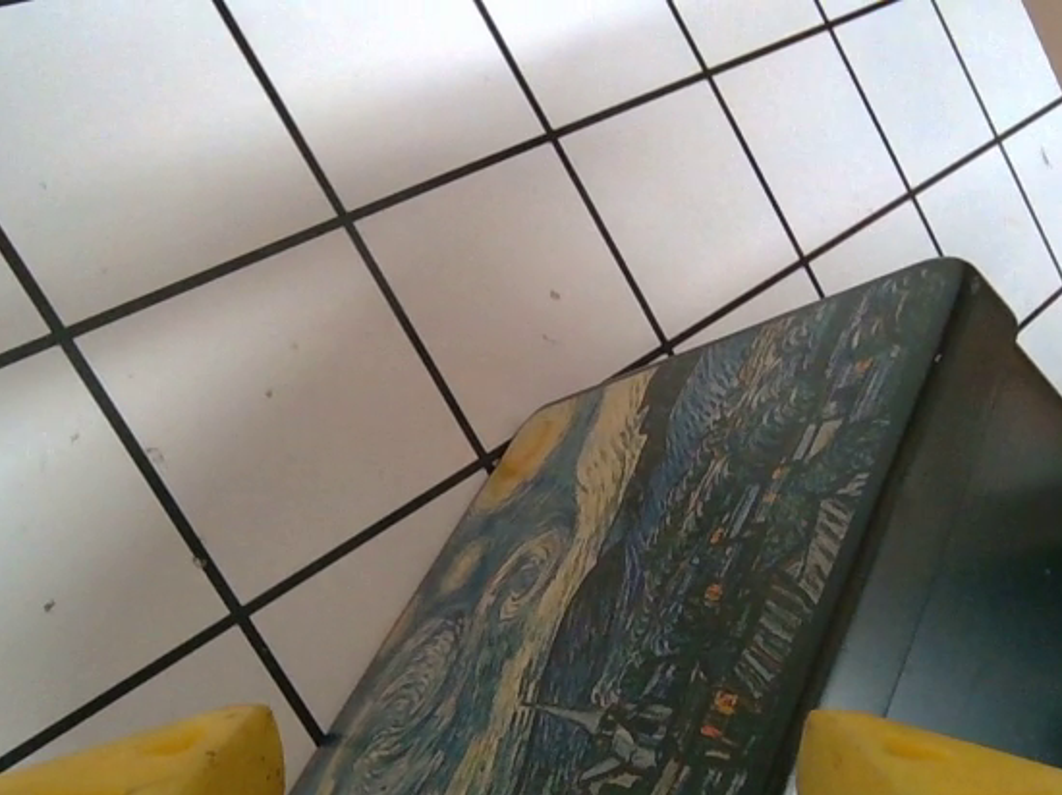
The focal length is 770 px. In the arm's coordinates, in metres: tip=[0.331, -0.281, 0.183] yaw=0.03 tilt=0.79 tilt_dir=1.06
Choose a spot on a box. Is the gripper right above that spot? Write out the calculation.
Box: pixel (651, 579)
Spot straight below the gripper: (292, 664)
Offset right in the picture ≈ 0.043 m
Offset up in the picture ≈ 0.023 m
Picture right, in the arm's axes = (cos(yaw), sin(yaw)) = (cos(0.03), sin(0.03)) = (1.000, 0.030)
Picture up, in the arm's axes = (-sin(yaw), cos(yaw)) = (-0.030, 1.000)
Move = offset right * picture right + offset up * picture up = 0.043 * (1.000, 0.030) + 0.023 * (-0.030, 1.000) = (0.042, 0.024) m
Goal = tip + move = (0.331, -0.281) + (0.042, 0.024) = (0.373, -0.257) m
Distance to move = sqrt(0.042^2 + 0.024^2) = 0.048 m
Lined up (within 0.02 m)? 0.048 >= 0.02, so no
